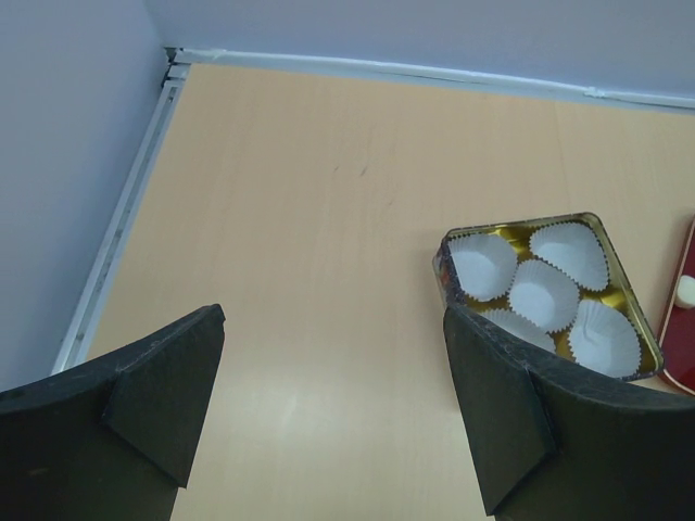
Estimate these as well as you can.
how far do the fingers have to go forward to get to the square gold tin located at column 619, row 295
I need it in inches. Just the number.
6.3
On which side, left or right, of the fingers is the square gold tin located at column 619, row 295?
right
